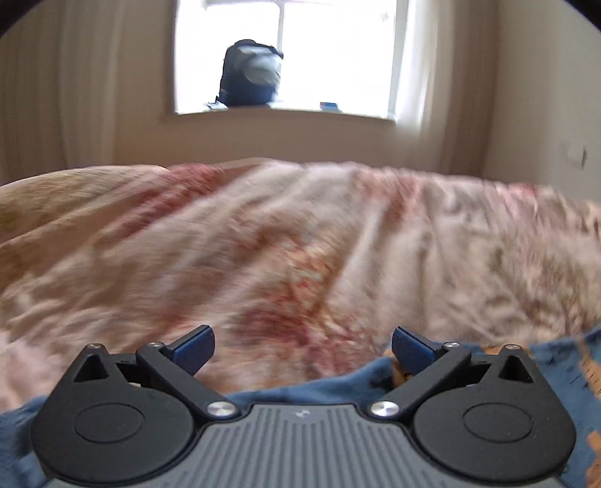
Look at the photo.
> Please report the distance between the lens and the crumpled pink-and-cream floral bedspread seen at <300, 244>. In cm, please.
The crumpled pink-and-cream floral bedspread seen at <300, 244> has a depth from the camera of 22.9 centimeters.
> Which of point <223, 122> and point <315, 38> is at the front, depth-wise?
Of the two, point <223, 122> and point <315, 38>, the one nearest the camera is point <223, 122>.
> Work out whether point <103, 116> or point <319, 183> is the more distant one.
When point <103, 116> and point <319, 183> are compared by camera distance, the farther is point <103, 116>.
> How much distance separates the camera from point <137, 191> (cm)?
From the lens, point <137, 191> is about 26.0 centimeters away.
